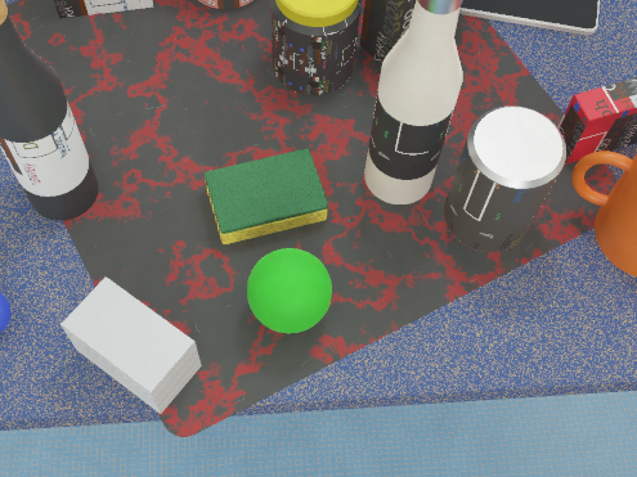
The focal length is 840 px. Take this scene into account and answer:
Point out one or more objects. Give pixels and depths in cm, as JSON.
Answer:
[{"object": "box", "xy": [613, 116], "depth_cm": 71.1}, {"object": "jar", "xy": [314, 23], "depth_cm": 70.2}, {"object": "sponge", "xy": [265, 196], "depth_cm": 70.4}, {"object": "ball", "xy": [288, 291], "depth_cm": 62.1}]

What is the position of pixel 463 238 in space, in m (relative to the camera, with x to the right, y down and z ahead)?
(0.121, 0.000, 0.706)

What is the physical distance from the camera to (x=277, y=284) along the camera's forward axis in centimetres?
62.3

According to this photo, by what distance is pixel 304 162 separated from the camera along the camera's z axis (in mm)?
721

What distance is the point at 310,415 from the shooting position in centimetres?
152.5

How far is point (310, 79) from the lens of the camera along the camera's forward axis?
75.9 cm

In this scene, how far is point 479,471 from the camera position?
4.884ft

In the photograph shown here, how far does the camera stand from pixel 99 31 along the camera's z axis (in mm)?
813

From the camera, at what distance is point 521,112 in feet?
2.127

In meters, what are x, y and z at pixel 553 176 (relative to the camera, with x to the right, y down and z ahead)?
(0.173, -0.045, 0.626)

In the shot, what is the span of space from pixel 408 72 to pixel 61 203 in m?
0.303

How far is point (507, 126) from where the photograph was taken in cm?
64.2

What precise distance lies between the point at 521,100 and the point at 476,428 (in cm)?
88.1
